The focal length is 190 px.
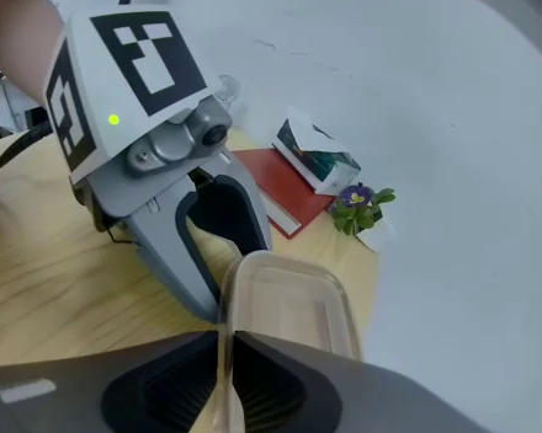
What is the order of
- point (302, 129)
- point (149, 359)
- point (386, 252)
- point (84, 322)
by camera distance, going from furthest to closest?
1. point (386, 252)
2. point (302, 129)
3. point (84, 322)
4. point (149, 359)

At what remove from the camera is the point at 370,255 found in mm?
369

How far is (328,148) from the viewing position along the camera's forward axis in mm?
312

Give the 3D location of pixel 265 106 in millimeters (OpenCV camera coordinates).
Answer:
(-5, -288, 464)

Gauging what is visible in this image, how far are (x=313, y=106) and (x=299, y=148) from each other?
0.189 m

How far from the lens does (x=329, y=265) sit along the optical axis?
27.2 centimetres

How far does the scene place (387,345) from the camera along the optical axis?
427mm

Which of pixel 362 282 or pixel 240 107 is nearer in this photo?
pixel 362 282

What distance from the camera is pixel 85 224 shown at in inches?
4.83

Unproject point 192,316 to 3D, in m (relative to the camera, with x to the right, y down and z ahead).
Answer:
(-0.061, 0.081, 0.127)

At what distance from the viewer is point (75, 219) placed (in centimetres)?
11.9

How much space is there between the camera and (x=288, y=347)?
80mm

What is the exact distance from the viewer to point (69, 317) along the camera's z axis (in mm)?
72

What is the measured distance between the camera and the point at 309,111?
420 millimetres

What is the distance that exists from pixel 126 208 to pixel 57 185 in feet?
0.590

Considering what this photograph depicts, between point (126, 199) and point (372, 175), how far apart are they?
1.452ft

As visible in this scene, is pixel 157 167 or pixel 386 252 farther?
pixel 386 252

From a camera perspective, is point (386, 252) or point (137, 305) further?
point (386, 252)

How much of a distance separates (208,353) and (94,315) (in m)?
0.099

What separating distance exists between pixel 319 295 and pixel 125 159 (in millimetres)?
169

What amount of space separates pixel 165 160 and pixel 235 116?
49.9cm

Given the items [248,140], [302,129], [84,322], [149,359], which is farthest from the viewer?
[248,140]

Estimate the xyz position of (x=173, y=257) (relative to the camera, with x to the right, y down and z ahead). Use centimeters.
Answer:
(-5.2, 2.2, 8.9)
